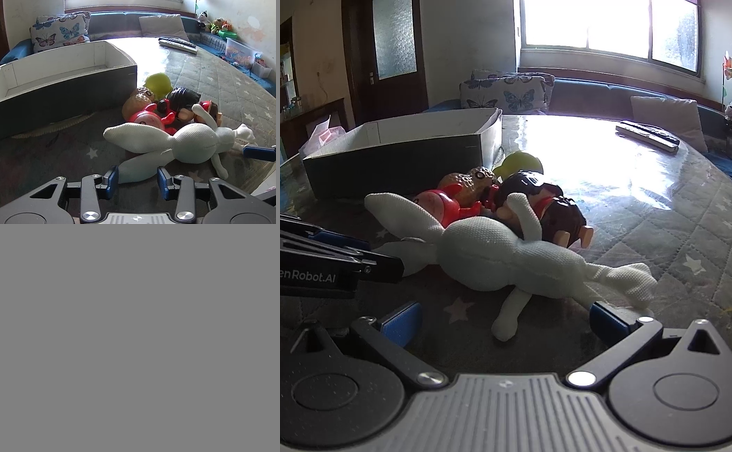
What's the z-distance of pixel (161,42) from the camera? In inches, please.
24.2

For this image, determine the depth of the white plush rabbit located at (196,144). In inches, please.
6.6

How far off is the open dark cardboard box located at (54,99) from the dark-haired doll located at (183,99)? In inches, please.
7.2

Compare the depth of the yellow-green toy located at (159,84) and the brown knobbly toy located at (137,103). Which is farther?
yellow-green toy

I'd like the distance from the camera to the open dark cardboard box located at (54,99). In inches, please.
8.2

